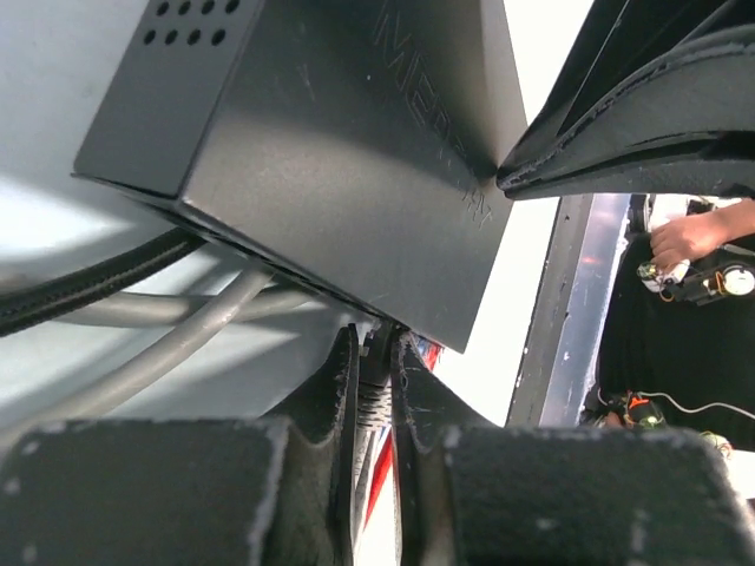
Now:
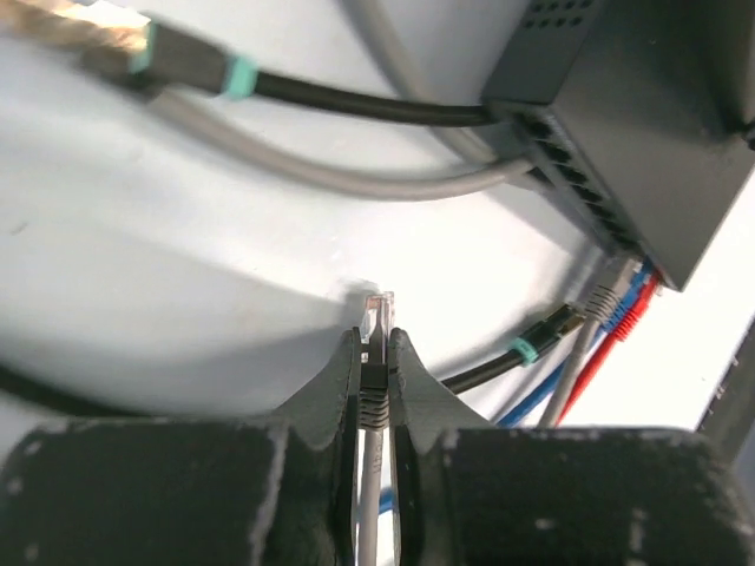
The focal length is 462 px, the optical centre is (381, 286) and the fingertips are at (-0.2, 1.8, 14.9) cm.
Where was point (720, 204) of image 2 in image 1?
[487, 254]
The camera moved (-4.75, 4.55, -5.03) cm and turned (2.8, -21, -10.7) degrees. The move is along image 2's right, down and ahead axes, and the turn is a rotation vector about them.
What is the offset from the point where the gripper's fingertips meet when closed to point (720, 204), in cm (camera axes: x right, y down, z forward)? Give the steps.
Same point in image 1: (487, 254)
Lens distortion: small
With the camera's turn undone = (487, 254) rotated by (-2.8, 21, 10.7) degrees = (693, 315)
Shift in y = 315 - 204 = 111 px
Pixels from centre = 315 - 286 = 29 px
Depth = (focal length * move down - pixels from centre * move ahead) / shift = (462 * 4.55 - 29 * (-5.03)) / 111 = (2102.1 - (-145.87)) / 111 = 2247.97 / 111 = 20.3 cm
Right of the camera ≈ 15.1 cm
Down from the camera ≈ -3.7 cm
From the fingertips = (right, down, depth) - fingertips = (15.1, -3.7, 20.3) - (-0.2, 1.8, 14.9) = (15.3, -5.5, 5.4) cm
Between the fingers? no
